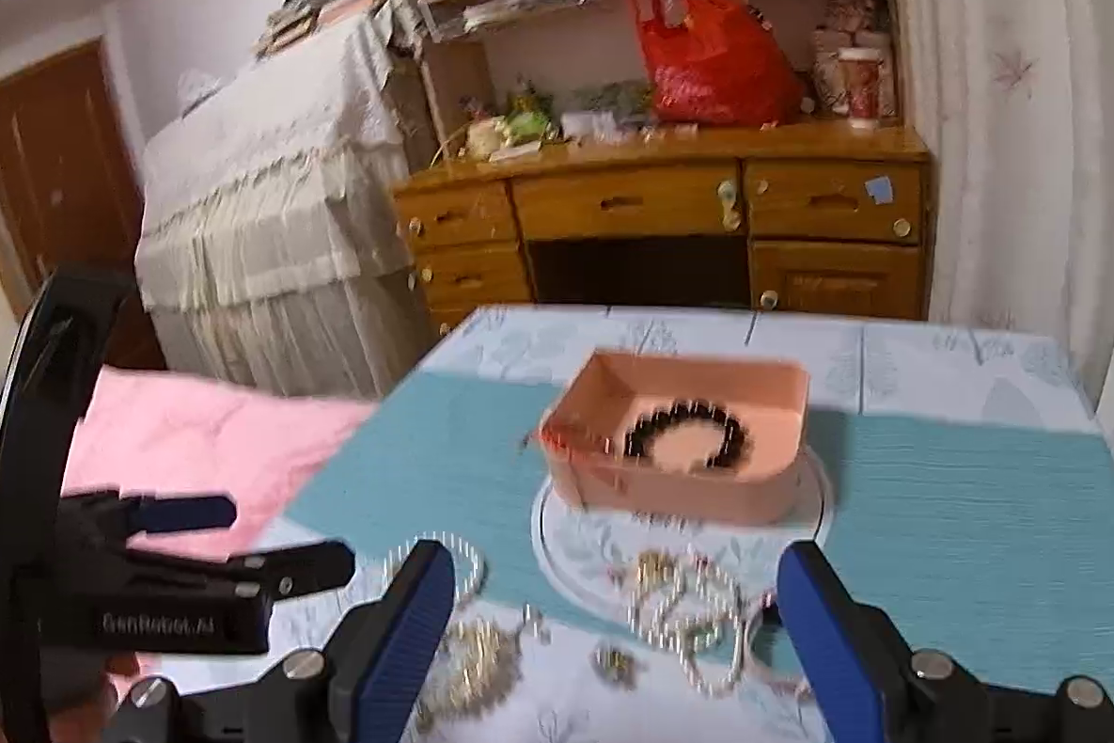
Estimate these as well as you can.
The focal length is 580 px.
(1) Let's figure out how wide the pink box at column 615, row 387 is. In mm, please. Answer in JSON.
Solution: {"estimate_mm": 189}
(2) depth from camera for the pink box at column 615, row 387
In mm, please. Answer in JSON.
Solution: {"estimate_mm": 482}
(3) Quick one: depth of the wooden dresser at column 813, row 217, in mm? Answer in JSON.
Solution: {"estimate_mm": 979}
